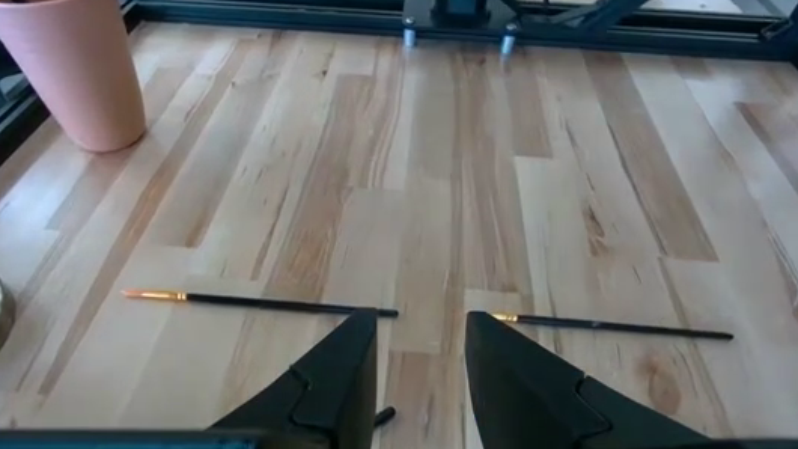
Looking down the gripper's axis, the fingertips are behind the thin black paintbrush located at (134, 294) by 18.0 centimeters.
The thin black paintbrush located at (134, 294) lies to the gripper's left.
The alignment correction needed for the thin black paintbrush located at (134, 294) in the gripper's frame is 16.5 centimeters left and 7.1 centimeters down.
